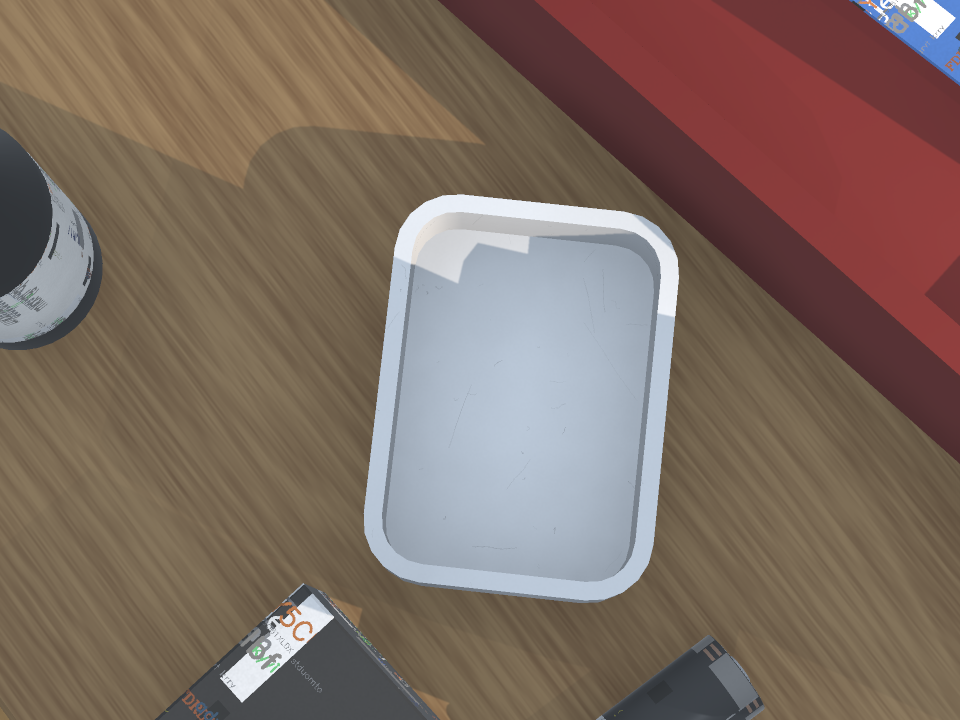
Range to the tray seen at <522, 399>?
59.5 cm

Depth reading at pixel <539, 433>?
59.4 cm

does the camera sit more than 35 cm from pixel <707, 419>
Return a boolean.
true

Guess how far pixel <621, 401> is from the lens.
59.5 cm

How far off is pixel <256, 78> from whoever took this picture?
61.3 cm

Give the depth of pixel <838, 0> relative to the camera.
61.3 cm

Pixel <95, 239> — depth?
60.0 cm

